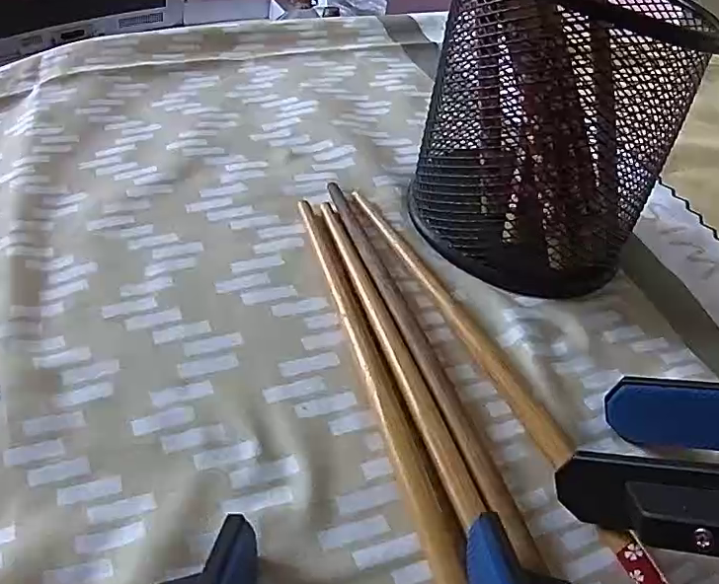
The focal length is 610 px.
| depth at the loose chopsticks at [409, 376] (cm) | 16 |
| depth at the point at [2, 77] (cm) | 26 |
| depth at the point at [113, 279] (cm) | 17 |
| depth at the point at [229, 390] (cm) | 15 |
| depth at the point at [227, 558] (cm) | 10 |
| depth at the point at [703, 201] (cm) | 26 |
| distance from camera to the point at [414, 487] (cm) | 13 |
